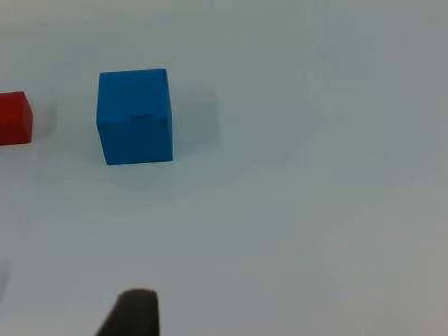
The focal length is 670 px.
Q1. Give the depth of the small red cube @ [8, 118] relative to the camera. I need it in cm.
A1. 49.2

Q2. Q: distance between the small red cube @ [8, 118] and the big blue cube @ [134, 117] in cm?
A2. 10.3

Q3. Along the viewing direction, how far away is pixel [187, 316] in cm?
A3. 42.1

